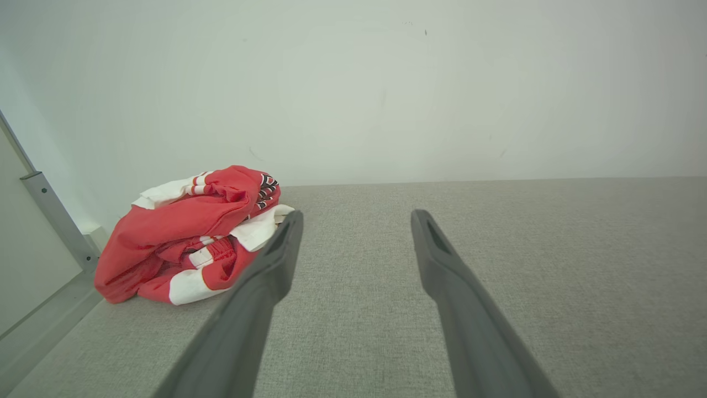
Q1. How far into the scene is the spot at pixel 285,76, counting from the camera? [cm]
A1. 57.7 cm.

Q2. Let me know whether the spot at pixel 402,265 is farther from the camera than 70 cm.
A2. No.

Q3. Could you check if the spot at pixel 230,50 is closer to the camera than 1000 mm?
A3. Yes.

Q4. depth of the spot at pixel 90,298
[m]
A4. 0.737 m.

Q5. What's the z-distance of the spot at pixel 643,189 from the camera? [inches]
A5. 14.0 in.

